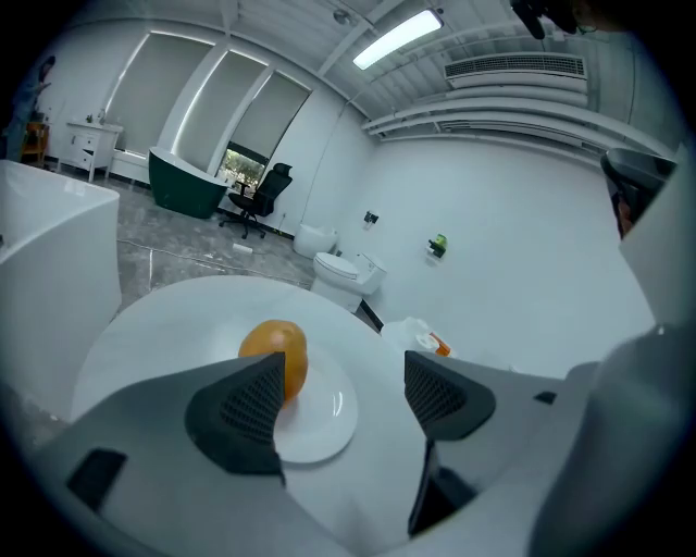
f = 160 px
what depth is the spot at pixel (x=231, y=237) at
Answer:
174cm or so.
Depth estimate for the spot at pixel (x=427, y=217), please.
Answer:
It's roughly 165cm from the lens.
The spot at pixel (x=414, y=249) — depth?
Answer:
It's roughly 169cm from the lens.
